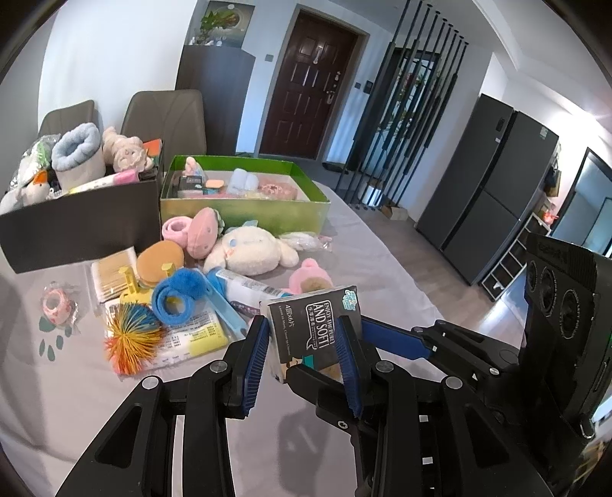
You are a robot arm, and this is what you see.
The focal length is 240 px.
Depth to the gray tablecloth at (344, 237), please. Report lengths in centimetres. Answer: 45.9
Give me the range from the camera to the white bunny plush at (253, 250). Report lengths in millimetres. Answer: 295
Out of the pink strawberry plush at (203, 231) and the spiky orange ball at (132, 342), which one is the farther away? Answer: pink strawberry plush
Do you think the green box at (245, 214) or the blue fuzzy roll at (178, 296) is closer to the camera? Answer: blue fuzzy roll
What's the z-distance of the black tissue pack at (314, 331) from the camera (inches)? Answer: 4.9
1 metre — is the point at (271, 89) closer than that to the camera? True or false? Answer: false
